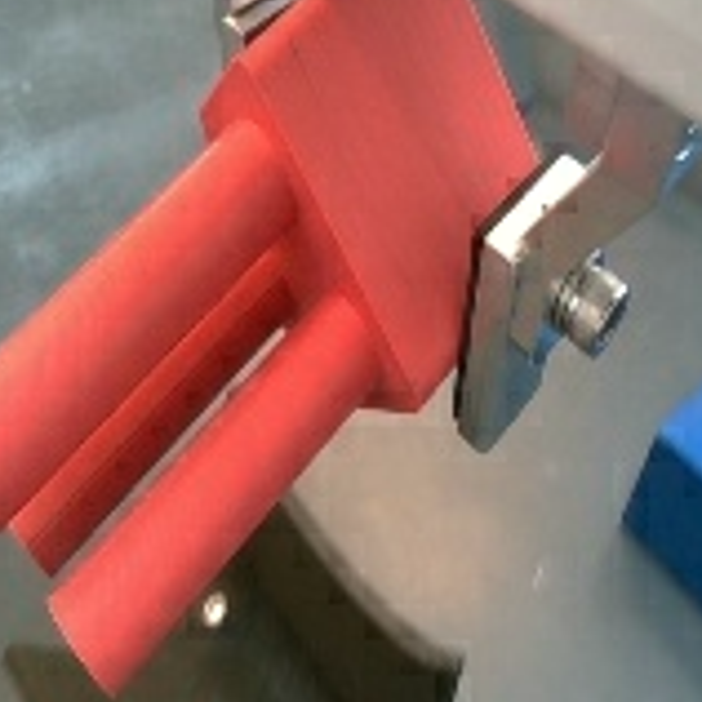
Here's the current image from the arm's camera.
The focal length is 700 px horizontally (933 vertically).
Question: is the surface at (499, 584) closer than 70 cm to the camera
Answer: Yes

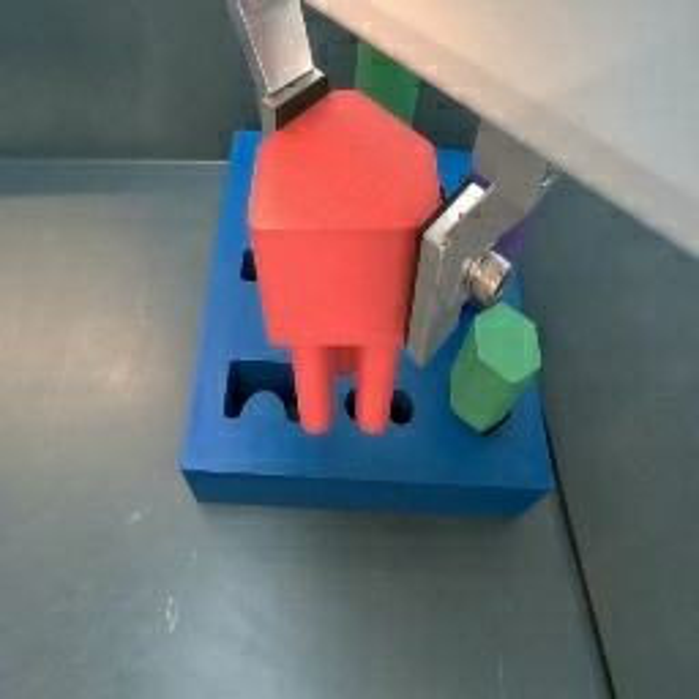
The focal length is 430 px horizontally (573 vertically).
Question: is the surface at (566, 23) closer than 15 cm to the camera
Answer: Yes

